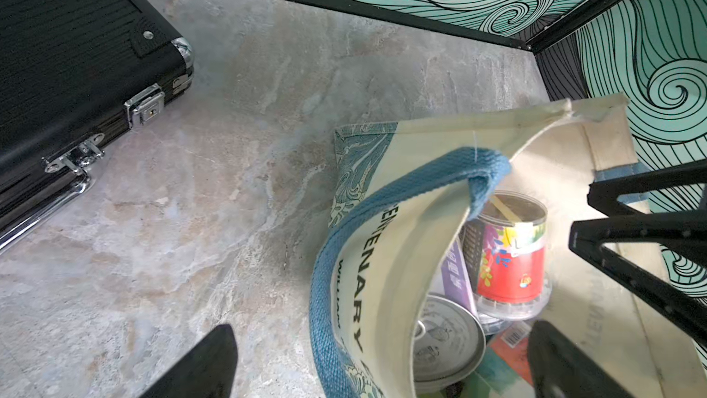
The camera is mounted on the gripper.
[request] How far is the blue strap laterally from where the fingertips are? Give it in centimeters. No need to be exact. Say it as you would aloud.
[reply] Right four centimetres.
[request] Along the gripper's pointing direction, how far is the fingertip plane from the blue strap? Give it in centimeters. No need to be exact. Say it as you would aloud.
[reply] Six centimetres.
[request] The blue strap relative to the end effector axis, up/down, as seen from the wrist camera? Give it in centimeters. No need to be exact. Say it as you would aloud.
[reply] Up two centimetres.
